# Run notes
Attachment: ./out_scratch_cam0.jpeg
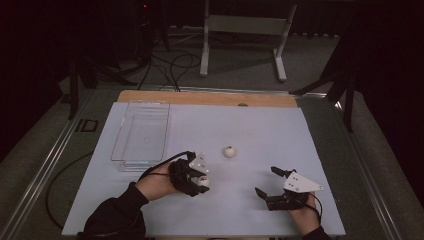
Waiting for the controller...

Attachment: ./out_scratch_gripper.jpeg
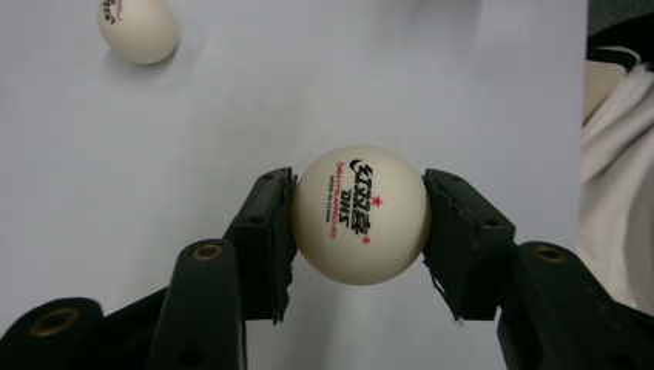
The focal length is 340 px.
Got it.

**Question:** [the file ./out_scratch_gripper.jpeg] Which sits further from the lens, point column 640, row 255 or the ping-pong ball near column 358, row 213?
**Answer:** Point column 640, row 255.

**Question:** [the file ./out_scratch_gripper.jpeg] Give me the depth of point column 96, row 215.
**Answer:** 7.0 inches.

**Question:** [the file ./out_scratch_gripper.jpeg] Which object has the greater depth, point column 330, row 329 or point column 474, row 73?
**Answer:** Point column 474, row 73.

